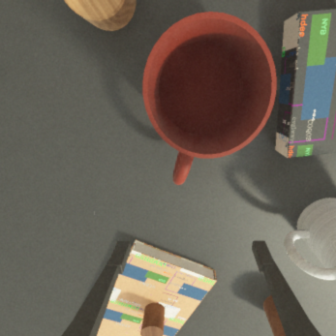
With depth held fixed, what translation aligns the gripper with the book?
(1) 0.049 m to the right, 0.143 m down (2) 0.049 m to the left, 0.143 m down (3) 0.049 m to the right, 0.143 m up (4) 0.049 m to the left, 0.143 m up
2
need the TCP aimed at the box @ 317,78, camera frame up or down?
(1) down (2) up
2
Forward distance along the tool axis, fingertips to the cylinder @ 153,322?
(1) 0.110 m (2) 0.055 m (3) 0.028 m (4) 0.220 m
2
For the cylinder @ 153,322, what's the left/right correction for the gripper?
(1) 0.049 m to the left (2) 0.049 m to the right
1
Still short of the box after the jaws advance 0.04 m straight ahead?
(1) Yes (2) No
1
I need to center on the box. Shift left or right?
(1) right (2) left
1
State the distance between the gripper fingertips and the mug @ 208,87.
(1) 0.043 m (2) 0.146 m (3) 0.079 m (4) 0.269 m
2
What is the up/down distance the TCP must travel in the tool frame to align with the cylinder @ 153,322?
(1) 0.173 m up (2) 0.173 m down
2
